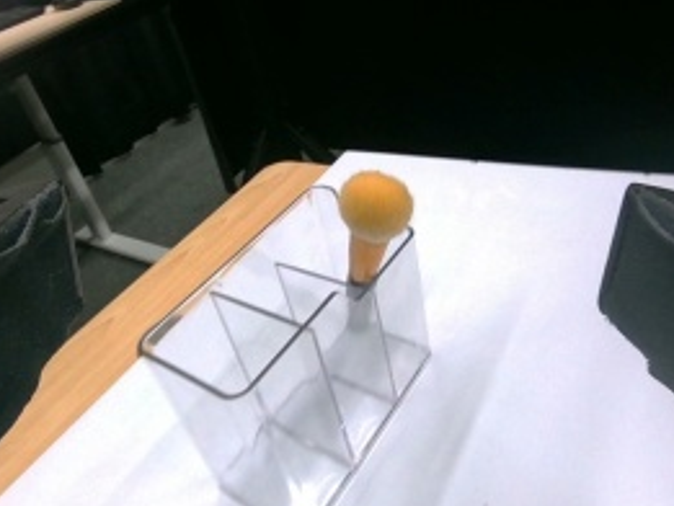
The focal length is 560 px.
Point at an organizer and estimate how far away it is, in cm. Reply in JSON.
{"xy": [285, 354], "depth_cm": 20.7}
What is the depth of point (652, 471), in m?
0.238
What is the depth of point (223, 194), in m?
1.970
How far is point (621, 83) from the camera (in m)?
0.902
